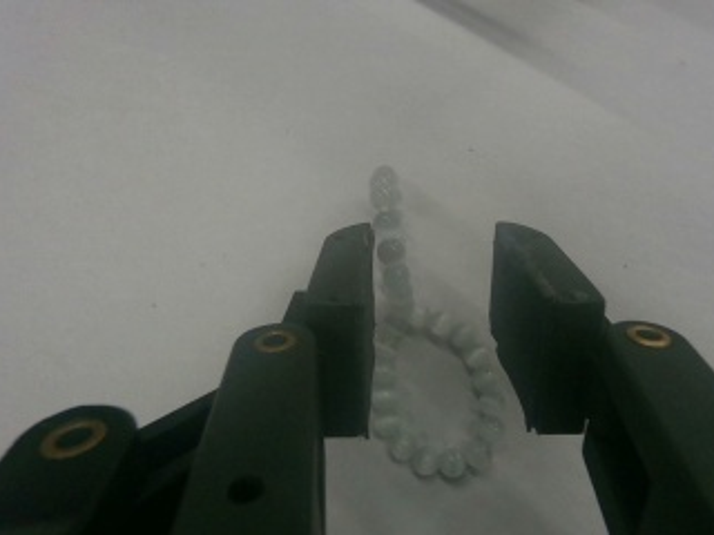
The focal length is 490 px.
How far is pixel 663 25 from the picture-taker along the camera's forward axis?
162mm

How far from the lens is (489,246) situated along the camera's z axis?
127 millimetres

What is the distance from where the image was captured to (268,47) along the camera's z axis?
6.34 inches

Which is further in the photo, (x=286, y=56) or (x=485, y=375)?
(x=286, y=56)

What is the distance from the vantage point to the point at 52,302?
0.13 m

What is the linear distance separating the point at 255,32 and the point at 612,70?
0.12 meters

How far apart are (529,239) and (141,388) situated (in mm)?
92

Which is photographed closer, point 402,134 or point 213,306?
point 213,306

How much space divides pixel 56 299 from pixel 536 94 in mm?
147

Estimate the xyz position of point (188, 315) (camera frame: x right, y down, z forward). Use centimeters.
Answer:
(-4.1, 1.2, 12.3)

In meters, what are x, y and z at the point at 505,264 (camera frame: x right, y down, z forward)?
(0.028, -0.001, 0.090)

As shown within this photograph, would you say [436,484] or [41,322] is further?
[41,322]

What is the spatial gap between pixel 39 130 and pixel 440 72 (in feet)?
0.40

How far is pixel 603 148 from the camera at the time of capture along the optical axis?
0.459ft

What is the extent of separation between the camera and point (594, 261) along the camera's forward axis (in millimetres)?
124

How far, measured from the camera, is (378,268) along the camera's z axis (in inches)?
4.90

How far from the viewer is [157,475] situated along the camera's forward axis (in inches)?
2.51
